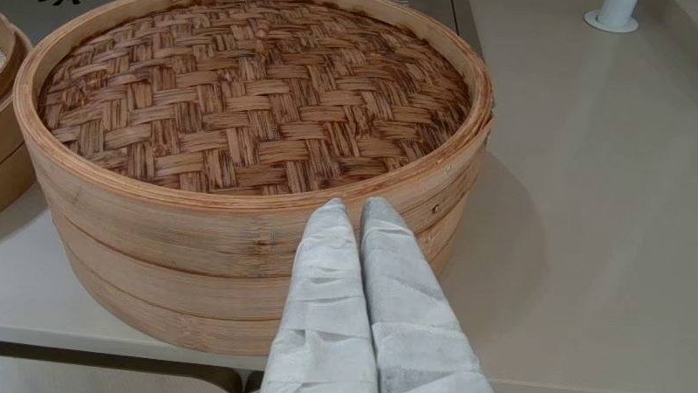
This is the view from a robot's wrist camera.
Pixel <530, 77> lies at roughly 60.1 cm from the camera.
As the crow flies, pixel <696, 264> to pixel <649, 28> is 41.6 cm.
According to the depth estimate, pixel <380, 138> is 30.5 cm from the camera.
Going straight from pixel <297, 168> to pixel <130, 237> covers 8.9 cm.
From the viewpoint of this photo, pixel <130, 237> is 26.8 cm away.
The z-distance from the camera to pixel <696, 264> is 40.7 cm.
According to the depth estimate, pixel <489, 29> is 68.7 cm from the camera.
